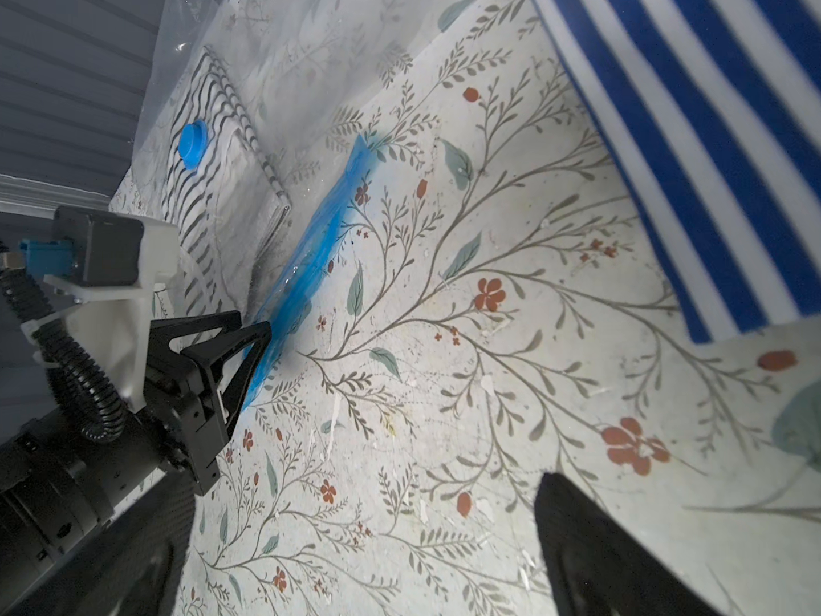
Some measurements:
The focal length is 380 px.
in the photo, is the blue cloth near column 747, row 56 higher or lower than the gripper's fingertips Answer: higher
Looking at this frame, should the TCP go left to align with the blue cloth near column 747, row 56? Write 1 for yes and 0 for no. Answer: 0
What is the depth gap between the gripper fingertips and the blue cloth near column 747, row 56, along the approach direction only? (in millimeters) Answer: 26mm
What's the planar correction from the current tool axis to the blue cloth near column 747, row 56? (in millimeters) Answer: right by 77mm; up by 90mm
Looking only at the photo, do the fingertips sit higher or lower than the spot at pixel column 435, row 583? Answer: higher
